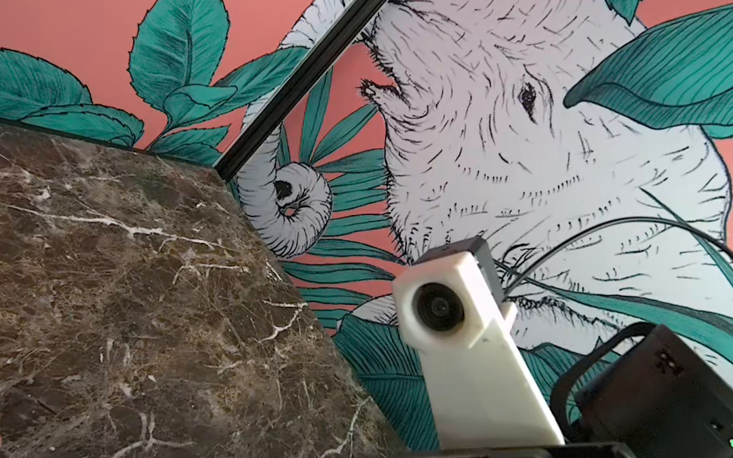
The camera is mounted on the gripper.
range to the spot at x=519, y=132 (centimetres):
73.8
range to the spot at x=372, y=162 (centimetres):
82.5
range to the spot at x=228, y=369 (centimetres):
52.3
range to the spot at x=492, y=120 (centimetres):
75.3
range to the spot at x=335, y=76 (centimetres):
85.5
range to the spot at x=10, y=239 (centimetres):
41.0
